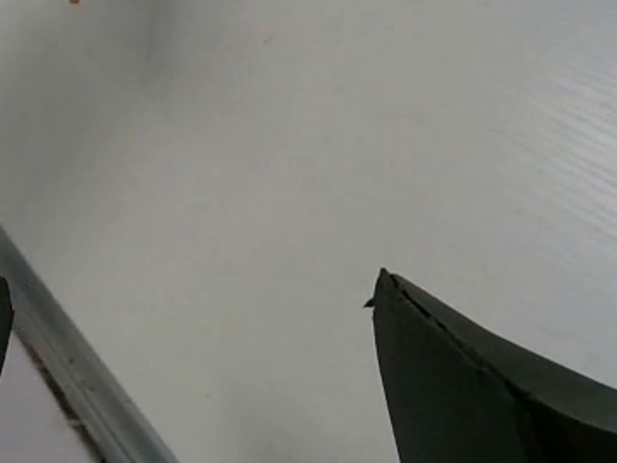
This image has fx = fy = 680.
What distance separates the spot at (381, 140) from the camera?
[a] 32.4 cm
[b] 21.8 cm
a
Could you estimate how far the spot at (225, 30) is from the camera?
[a] 63.5 cm
[b] 38.2 cm
b
Which is closest to the camera between the spot at (600, 130) and the spot at (133, 285)?
[a] the spot at (600, 130)
[b] the spot at (133, 285)
a
What distance is the spot at (37, 349) from the camera at?
[a] 10.9 cm
[b] 41.1 cm
[c] 21.2 cm
[d] 79.7 cm
b
From where this photo was taken, how far away is the spot at (552, 194)?
[a] 7.1 cm
[b] 14.2 cm
[c] 28.4 cm
c
